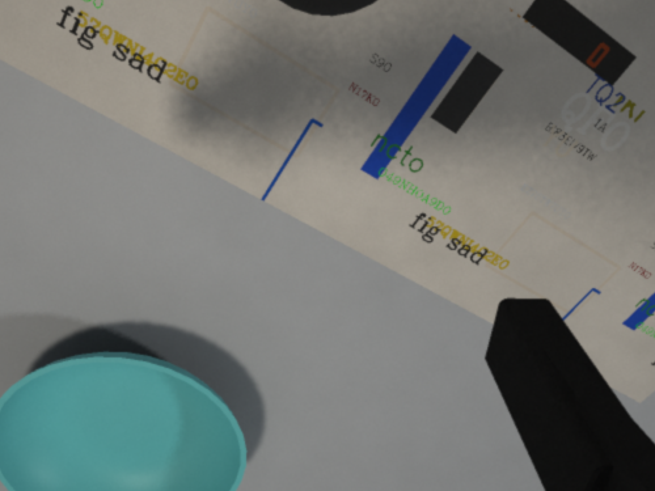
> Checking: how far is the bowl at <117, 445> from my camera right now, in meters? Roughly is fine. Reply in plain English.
The camera is separated from the bowl at <117, 445> by 0.30 meters.
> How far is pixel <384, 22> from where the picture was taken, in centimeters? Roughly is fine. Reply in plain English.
Along the camera's viewing axis, pixel <384, 22> is 21 centimeters out.
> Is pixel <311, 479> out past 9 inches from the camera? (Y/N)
Y
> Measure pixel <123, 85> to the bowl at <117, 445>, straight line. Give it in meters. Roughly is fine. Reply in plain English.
Measured point to point, pixel <123, 85> and the bowl at <117, 445> are 0.19 meters apart.
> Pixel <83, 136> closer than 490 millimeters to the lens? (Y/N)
Y
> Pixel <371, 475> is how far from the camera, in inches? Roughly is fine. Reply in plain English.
Pixel <371, 475> appears at a camera distance of 13 inches.
